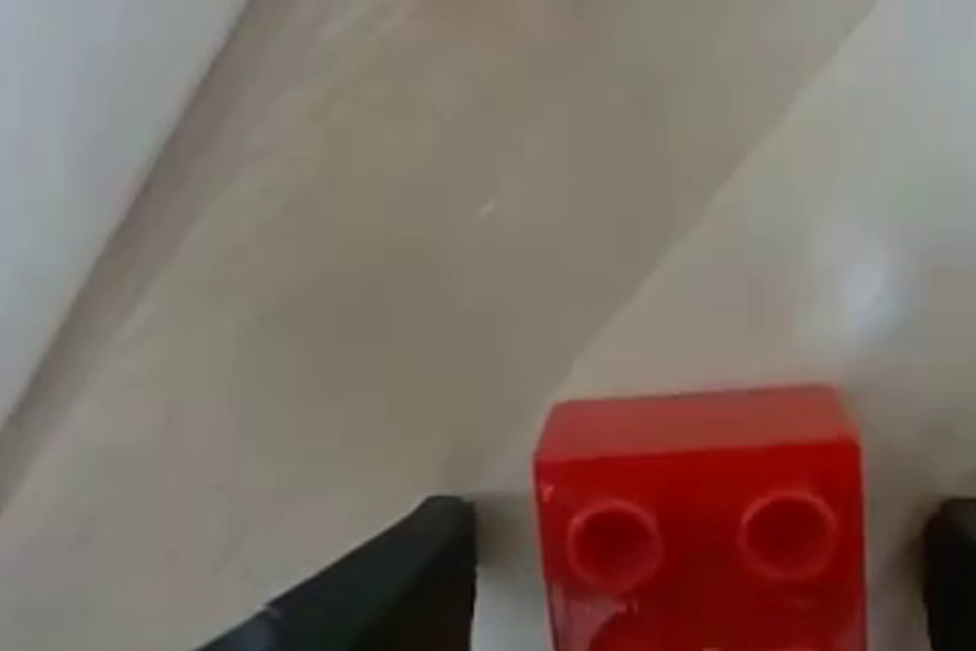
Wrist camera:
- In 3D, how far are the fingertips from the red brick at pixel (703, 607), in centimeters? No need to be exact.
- 2 centimeters
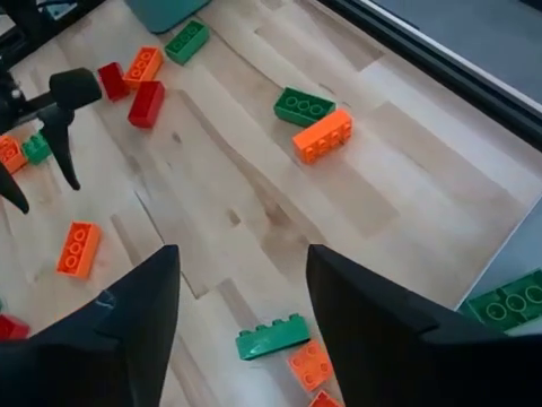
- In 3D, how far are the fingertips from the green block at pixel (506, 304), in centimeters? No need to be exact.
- 28 centimeters
